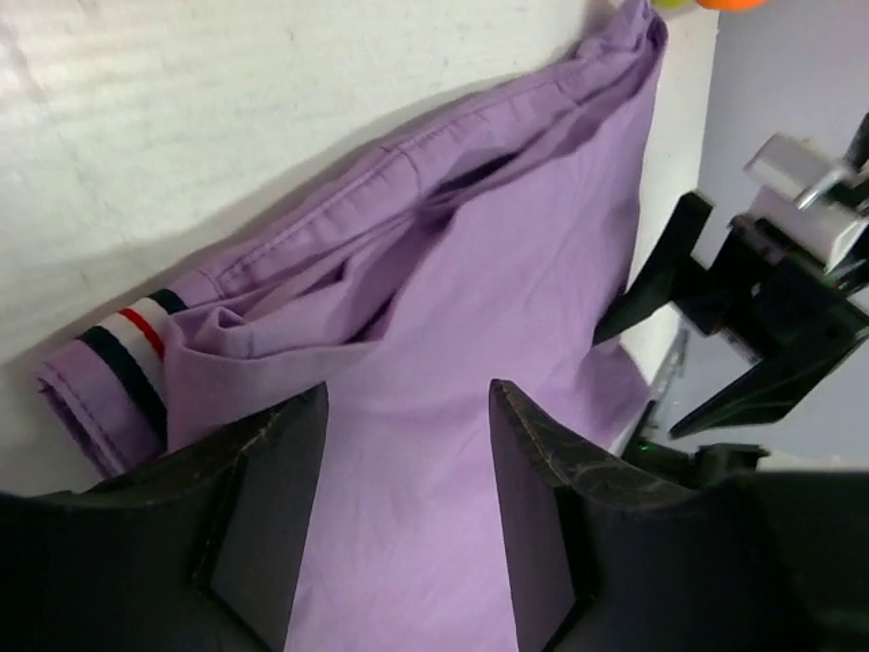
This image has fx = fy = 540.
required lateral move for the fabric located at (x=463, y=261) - Right
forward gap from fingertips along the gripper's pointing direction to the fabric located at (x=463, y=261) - 3 inches
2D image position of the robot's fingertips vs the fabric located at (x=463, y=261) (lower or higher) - Lower
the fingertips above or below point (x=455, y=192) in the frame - Below
